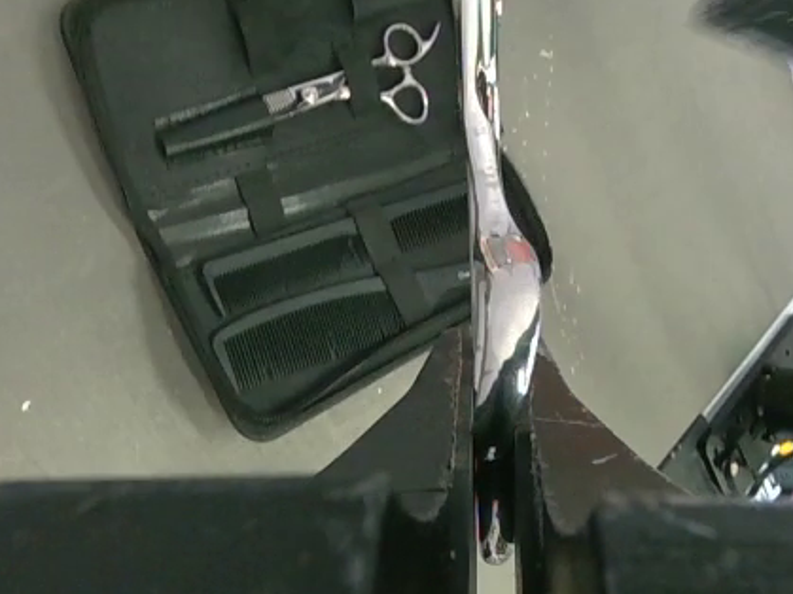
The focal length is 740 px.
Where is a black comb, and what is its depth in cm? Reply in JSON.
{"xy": [309, 333], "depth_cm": 36.6}
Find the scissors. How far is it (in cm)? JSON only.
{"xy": [239, 116], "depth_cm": 35.6}
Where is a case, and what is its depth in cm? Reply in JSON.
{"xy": [305, 235], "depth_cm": 37.6}
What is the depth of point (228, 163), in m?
0.35
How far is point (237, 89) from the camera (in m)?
0.36
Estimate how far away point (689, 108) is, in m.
0.62
